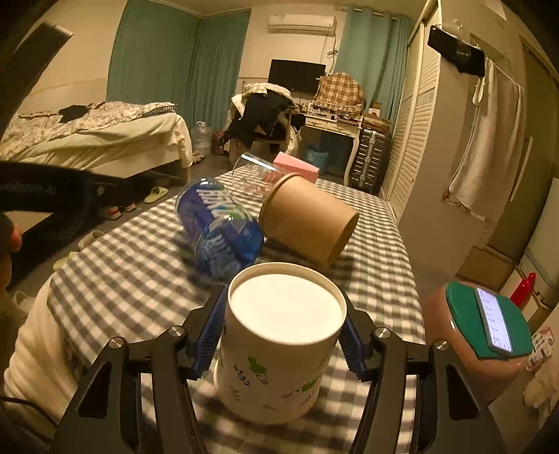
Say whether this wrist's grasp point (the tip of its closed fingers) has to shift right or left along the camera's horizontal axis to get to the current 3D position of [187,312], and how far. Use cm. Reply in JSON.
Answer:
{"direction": "left", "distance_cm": 7.6}

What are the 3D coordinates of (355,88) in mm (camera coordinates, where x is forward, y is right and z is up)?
(1997, 897, 1716)

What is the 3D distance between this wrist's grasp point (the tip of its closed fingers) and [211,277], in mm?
96

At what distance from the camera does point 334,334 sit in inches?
3.01

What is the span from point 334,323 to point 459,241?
149.7 cm

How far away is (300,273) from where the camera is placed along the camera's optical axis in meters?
0.107

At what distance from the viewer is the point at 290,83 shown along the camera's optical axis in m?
2.268

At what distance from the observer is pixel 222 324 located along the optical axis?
9.2 cm

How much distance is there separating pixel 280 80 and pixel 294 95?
0.298 metres

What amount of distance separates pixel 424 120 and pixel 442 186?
0.578 metres

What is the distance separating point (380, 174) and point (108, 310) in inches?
99.32

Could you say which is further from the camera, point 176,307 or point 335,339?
point 176,307

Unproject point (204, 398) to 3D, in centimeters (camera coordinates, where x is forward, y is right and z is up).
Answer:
(9.9, -4.7, -10.2)

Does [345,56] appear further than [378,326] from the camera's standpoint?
Yes

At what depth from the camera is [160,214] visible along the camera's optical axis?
0.282 metres

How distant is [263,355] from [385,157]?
2487 mm

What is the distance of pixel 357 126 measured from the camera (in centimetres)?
195.2

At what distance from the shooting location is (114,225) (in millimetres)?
1033

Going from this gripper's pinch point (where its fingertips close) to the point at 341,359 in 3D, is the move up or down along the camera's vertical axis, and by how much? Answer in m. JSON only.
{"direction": "down", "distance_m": 0.059}

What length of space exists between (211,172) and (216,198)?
6.596 ft

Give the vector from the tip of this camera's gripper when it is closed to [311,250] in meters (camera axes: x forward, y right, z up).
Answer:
(0.088, 0.031, 0.021)

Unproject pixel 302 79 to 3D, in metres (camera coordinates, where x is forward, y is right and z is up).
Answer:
(2.194, 0.291, 1.957)

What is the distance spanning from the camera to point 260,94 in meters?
1.428

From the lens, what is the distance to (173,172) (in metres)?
1.674

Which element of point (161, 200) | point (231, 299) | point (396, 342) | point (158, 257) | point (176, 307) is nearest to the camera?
point (396, 342)

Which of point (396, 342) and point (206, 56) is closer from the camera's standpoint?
point (396, 342)

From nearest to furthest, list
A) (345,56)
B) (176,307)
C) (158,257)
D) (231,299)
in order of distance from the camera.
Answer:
(231,299) < (176,307) < (158,257) < (345,56)
